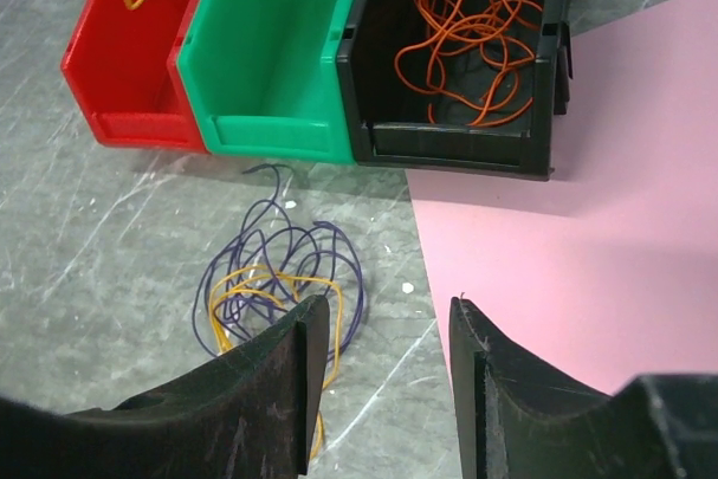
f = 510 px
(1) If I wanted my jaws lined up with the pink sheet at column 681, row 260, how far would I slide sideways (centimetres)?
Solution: My estimate is 15.1 cm right.
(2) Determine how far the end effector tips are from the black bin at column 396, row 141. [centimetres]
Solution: Roughly 17.5 cm.
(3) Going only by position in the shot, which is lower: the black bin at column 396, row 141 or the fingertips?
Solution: In the shot, the fingertips appear lower than the black bin at column 396, row 141.
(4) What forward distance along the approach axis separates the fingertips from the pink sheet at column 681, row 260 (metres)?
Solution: It's 0.087 m.
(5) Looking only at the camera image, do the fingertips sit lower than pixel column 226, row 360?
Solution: No.
